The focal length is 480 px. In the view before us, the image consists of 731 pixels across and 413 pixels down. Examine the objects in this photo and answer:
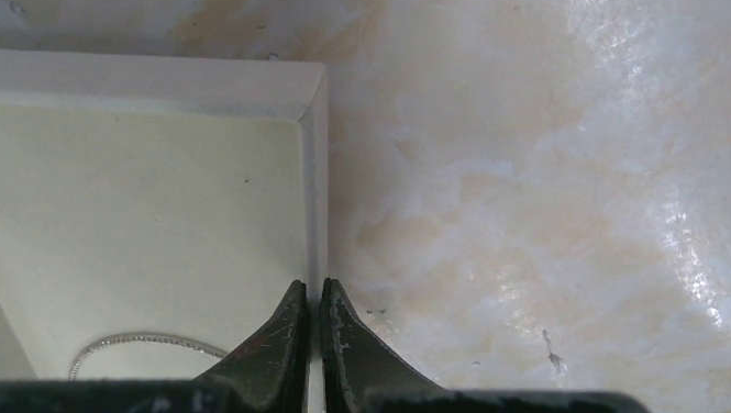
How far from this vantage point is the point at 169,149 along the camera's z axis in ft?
0.44

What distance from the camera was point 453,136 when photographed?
155 mm

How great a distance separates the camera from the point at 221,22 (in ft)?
0.46

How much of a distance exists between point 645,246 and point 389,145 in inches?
3.76

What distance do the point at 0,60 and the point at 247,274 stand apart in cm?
9.4

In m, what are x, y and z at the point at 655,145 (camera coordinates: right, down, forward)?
(0.088, -0.018, 0.150)

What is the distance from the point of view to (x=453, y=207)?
0.17 m

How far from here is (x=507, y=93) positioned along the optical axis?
14.6 cm

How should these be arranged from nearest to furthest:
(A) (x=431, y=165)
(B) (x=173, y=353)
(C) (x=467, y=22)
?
(C) (x=467, y=22), (A) (x=431, y=165), (B) (x=173, y=353)

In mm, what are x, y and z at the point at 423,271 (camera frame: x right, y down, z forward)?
(22, 25, 185)

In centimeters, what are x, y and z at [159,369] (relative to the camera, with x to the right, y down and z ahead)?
(-8.5, 6.8, 18.8)

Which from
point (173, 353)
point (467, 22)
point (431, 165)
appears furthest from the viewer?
point (173, 353)

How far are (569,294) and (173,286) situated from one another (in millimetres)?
147

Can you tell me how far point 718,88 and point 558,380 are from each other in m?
0.13

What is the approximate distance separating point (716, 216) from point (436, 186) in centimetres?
9.0

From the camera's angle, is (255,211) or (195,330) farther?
(195,330)

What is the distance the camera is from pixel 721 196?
0.16 metres

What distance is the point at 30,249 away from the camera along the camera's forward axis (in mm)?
158

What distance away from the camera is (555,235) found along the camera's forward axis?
171 mm

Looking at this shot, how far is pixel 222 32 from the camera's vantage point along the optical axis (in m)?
0.14

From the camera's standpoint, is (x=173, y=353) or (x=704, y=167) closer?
(x=704, y=167)

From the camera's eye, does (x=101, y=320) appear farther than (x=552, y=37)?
Yes

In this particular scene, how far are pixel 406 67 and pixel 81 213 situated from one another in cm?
11.3
